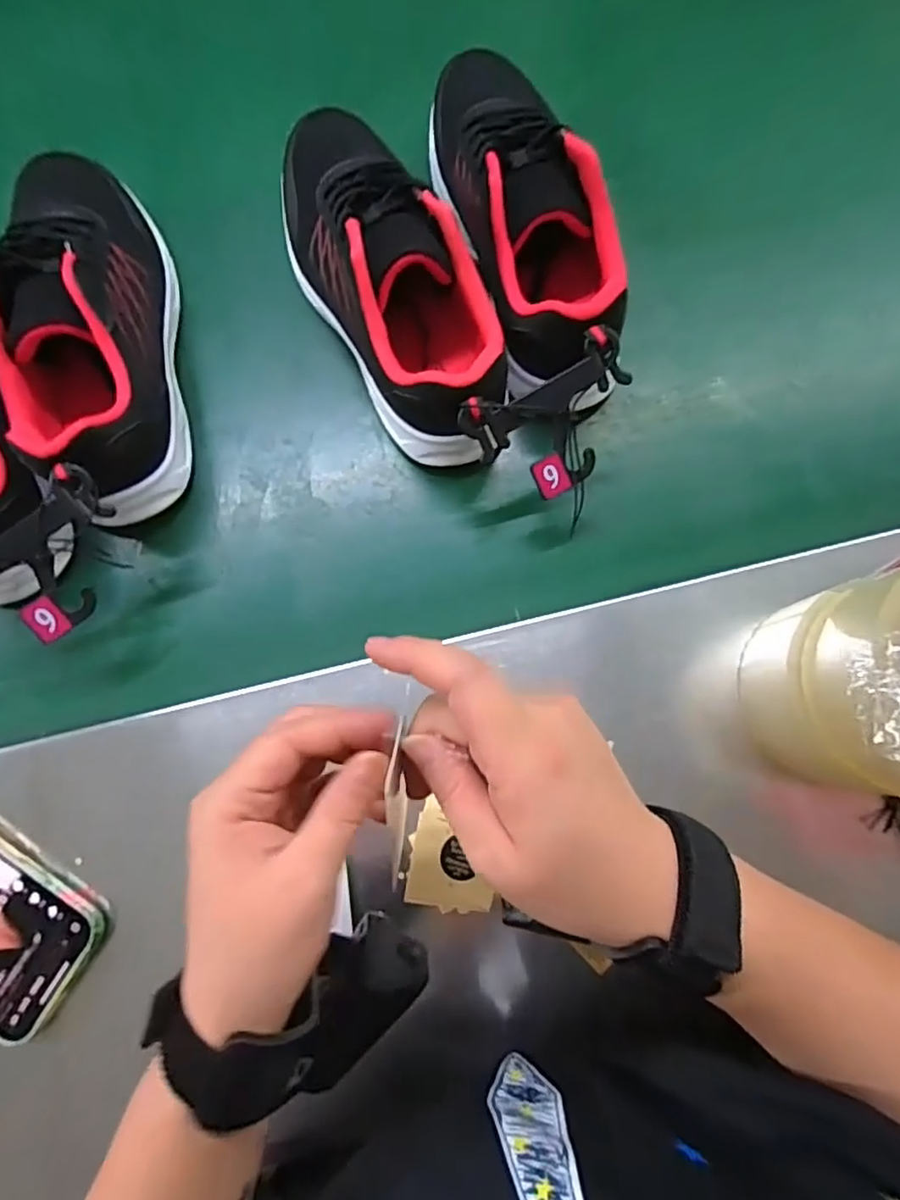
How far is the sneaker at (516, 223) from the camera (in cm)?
40.1
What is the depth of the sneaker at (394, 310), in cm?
39.2
